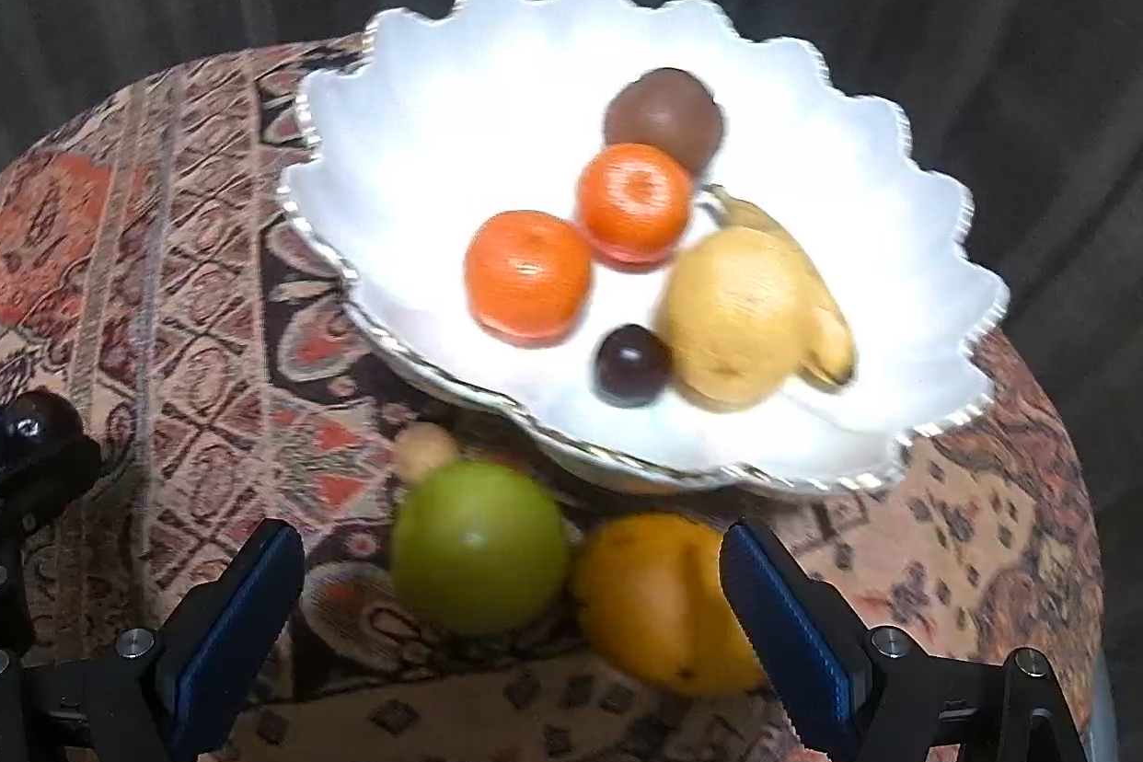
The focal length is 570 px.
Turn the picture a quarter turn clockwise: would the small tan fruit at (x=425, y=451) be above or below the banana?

Above

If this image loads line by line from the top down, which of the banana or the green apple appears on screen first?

The banana

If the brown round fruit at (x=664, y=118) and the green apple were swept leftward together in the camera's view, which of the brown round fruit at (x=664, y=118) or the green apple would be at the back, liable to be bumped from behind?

The brown round fruit

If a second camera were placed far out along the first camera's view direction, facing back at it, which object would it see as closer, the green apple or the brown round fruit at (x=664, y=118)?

The brown round fruit

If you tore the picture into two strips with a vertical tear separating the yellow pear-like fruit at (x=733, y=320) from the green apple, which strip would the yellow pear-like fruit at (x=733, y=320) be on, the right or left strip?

Right

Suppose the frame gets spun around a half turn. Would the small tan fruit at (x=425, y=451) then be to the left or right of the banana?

Right

